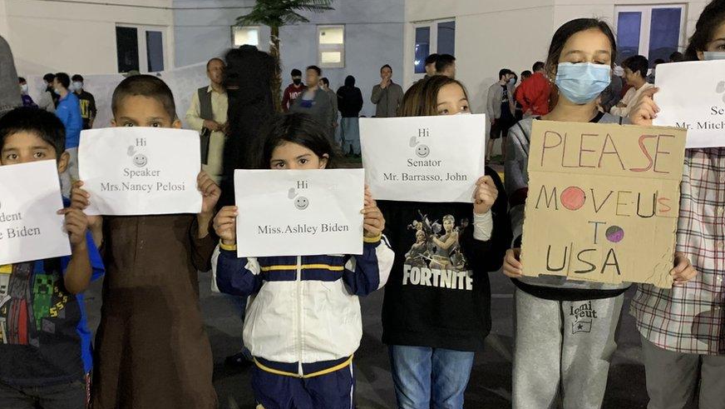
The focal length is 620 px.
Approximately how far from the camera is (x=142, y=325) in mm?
2388

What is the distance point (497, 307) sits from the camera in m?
5.12

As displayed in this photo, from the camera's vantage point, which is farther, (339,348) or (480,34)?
(480,34)

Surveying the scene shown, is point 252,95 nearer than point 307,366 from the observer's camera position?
No

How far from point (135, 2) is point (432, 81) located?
50.0 feet

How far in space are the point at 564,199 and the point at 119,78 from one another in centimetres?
631

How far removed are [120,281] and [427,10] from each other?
1353 centimetres

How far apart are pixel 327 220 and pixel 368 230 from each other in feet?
0.49

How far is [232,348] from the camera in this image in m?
4.29

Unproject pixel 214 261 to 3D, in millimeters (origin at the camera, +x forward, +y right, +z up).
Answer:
(2205, -520, -203)

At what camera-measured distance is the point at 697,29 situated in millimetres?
2185

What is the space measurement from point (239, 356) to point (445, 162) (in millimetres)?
2346

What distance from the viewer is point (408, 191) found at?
2.34m

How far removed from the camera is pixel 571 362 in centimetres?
233

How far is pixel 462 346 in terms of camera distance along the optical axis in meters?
2.40

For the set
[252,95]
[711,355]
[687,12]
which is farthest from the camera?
[687,12]

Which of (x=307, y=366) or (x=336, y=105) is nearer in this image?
(x=307, y=366)

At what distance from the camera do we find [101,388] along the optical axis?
2402 millimetres

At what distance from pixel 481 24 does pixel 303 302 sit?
490 inches

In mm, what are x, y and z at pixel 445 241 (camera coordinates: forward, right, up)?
(2430, 325, -147)

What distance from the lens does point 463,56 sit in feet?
45.9

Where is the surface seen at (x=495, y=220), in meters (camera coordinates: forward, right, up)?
(2.40, 0.51, -0.06)

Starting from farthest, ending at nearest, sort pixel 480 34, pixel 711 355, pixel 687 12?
1. pixel 480 34
2. pixel 687 12
3. pixel 711 355
